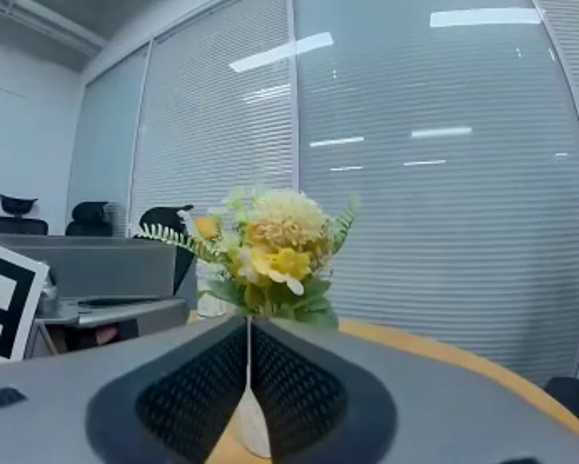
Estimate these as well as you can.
The spot at pixel <156, 92> and the flowers at <267, 242>: which of them is farther from the lens?
(A) the flowers at <267, 242>
(B) the spot at pixel <156, 92>
(B) the spot at pixel <156, 92>
Determine the distance from the spot at pixel <109, 60> to the flowers at <267, 242>.
(A) 240.7 cm
(B) 413.5 cm
(A) 240.7 cm
Could you check which is nearer to the camera, the spot at pixel <67, 77> or the spot at pixel <251, 237>?
(A) the spot at pixel <67, 77>
(B) the spot at pixel <251, 237>
(B) the spot at pixel <251, 237>
Hey, which is nearer the camera, the spot at pixel <79, 89> or the spot at pixel <212, 252>?
(A) the spot at pixel <79, 89>
(B) the spot at pixel <212, 252>
(B) the spot at pixel <212, 252>
Report the depth value at the spot at pixel <109, 60>.
(A) 102.8 cm
(B) 147.3 cm
(C) 71.7 cm
(D) 50.0 cm
(B) 147.3 cm
Camera-to-spot at pixel <334, 30> range?
(A) 190.8 cm
(B) 128.5 cm
(C) 86.5 cm
(D) 58.3 cm
(C) 86.5 cm
